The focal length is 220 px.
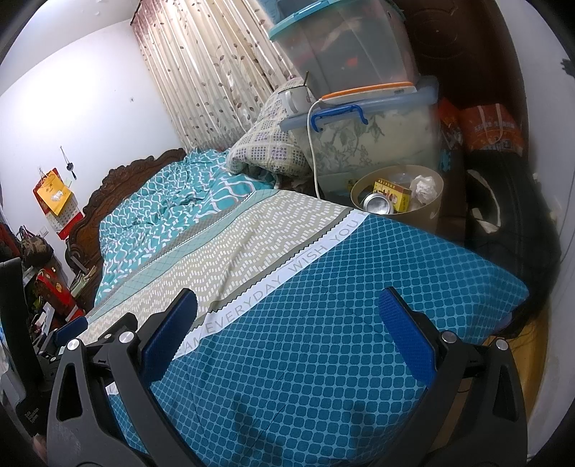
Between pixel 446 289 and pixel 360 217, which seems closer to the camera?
pixel 446 289

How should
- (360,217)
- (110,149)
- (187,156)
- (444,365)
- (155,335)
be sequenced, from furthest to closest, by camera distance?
(187,156), (110,149), (360,217), (155,335), (444,365)

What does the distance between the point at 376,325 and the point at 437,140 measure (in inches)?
19.90

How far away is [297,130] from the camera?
633 mm

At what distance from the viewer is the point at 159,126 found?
2.032 meters

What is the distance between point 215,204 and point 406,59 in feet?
2.584

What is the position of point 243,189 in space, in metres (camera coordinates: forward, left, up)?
(0.832, 0.167, 0.158)

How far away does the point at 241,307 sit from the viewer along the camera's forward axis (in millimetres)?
317

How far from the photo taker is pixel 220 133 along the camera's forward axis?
181.3 cm

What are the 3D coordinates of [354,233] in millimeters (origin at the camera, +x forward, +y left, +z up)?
(349, -109, -5)

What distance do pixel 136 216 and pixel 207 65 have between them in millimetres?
1371

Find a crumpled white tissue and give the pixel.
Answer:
(423, 187)

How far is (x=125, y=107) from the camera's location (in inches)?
66.12

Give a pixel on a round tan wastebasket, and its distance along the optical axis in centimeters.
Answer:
(427, 215), 35.6 centimeters

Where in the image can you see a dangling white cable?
(312, 151)

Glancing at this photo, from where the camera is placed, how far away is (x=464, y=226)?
1.640 ft

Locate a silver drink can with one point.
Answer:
(377, 203)

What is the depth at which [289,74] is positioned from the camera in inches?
43.68

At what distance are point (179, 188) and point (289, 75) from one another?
4.019 feet

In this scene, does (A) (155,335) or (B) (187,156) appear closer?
(A) (155,335)

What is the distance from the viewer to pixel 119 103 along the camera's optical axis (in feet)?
5.298
